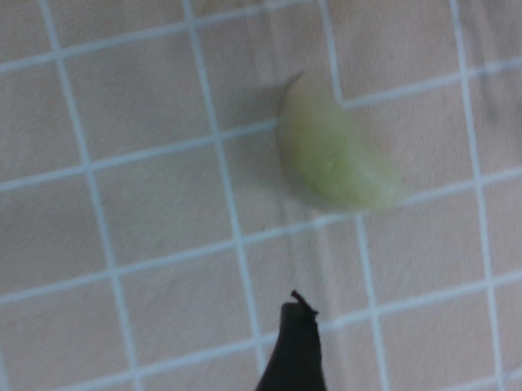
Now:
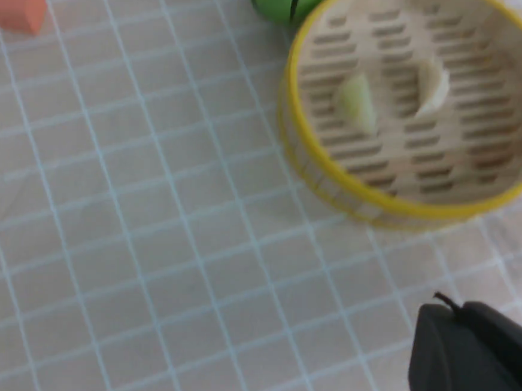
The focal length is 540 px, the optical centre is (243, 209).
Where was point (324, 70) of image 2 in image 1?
out of view
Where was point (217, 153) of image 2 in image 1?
out of view
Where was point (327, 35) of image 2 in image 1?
out of view
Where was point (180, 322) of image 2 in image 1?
out of view
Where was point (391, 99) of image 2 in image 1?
out of view
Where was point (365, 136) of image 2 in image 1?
out of view
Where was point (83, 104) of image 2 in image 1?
out of view
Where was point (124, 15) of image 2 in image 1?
out of view
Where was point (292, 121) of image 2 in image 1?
out of view
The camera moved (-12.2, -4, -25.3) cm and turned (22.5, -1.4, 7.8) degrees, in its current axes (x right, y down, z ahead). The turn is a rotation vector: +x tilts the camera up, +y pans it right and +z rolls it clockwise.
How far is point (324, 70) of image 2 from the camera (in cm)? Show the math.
Match in image 1: out of view, so can't triangulate
Depth by eye ≈ 47.9 cm
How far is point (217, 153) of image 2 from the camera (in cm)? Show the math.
Match in image 1: out of view, so can't triangulate
Depth by eye ≈ 46.9 cm
